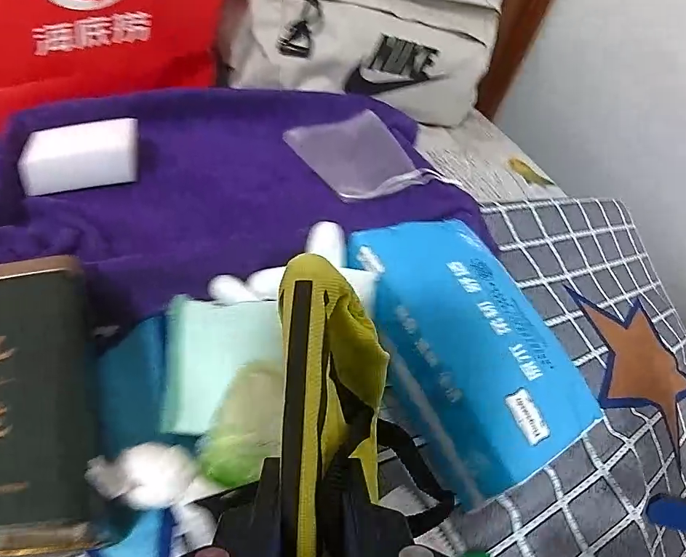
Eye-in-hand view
d(the surface at x=29, y=87, the surface at x=591, y=78): 72.9 centimeters.
depth of the surface at x=297, y=202: 32.7 centimeters.
measured depth of the surface at x=36, y=66: 28.6 centimeters.
how much farther the surface at x=46, y=94 is than the surface at x=32, y=285: 15.0 centimeters.
the surface at x=487, y=411 distance from viewpoint: 19.1 centimeters.
the surface at x=29, y=87 z-depth: 29.7 centimeters.
